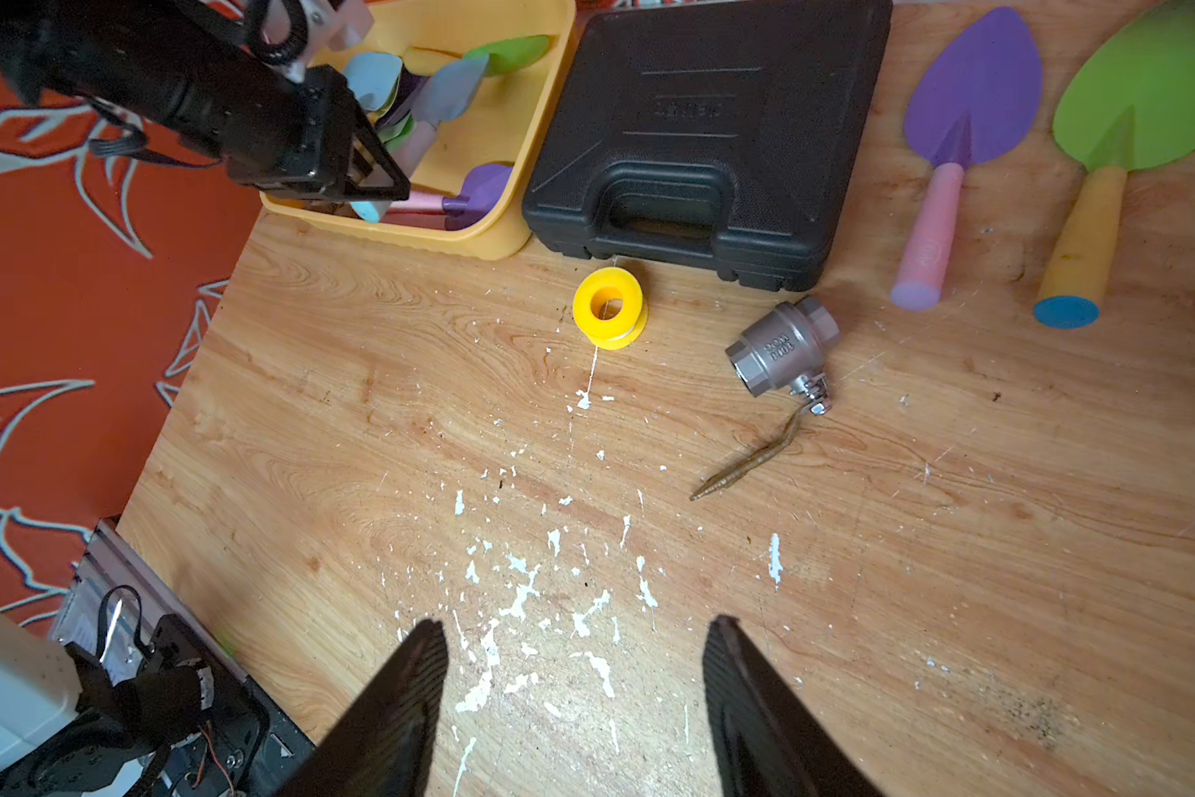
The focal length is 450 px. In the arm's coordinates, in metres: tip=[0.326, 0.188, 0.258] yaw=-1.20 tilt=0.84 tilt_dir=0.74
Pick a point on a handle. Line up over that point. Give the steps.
Handle: at (924, 259)
Where the gripper would land: (712, 572)
Error right in the picture ≈ 0.144 m
Error up in the picture ≈ 0.172 m
Picture right, in the arm's axes = (cos(yaw), sin(yaw)) = (cos(-1.20), sin(-1.20)) = (0.362, -0.932)
Picture up, in the arm's axes = (-sin(yaw), cos(yaw)) = (0.932, 0.362)
Move = error right × picture right + error up × picture up = 0.144 × (0.362, -0.932) + 0.172 × (0.932, 0.362) = (0.212, -0.072) m
New position = tip + move = (0.326, 0.188) + (0.212, -0.072) = (0.538, 0.116) m
Length of the move = √(0.212² + (-0.072)²) = 0.224 m
Lined up before the move (within 0.02 m)? 0.224 ≥ 0.02, so no
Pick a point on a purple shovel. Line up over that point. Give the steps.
Purple shovel: at (973, 104)
Where the gripper would land: (712, 572)
Error right in the picture ≈ 0.202 m
Error up in the picture ≈ 0.290 m
Picture right, in the arm's axes = (cos(yaw), sin(yaw)) = (cos(-1.20), sin(-1.20)) = (0.362, -0.932)
Picture up, in the arm's axes = (-sin(yaw), cos(yaw)) = (0.932, 0.362)
Move = error right × picture right + error up × picture up = 0.202 × (0.362, -0.932) + 0.290 × (0.932, 0.362) = (0.343, -0.083) m
New position = tip + move = (0.326, 0.188) + (0.343, -0.083) = (0.669, 0.105) m
Length of the move = √(0.343² + (-0.083)²) = 0.353 m
Lined up before the move (within 0.02 m)? 0.353 ≥ 0.02, so no
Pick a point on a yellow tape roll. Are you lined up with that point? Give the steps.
Yellow tape roll: at (609, 306)
Where the gripper would land: (712, 572)
Error right in the picture ≈ -0.069 m
Error up in the picture ≈ 0.198 m
Picture right, in the arm's axes = (cos(yaw), sin(yaw)) = (cos(-1.20), sin(-1.20)) = (0.362, -0.932)
Picture up, in the arm's axes = (-sin(yaw), cos(yaw)) = (0.932, 0.362)
Move = error right × picture right + error up × picture up = -0.069 × (0.362, -0.932) + 0.198 × (0.932, 0.362) = (0.160, 0.136) m
New position = tip + move = (0.326, 0.188) + (0.160, 0.136) = (0.486, 0.324) m
Length of the move = √(0.160² + 0.136²) = 0.210 m
Lined up (within 0.02 m)? 0.210 ≥ 0.02, so no
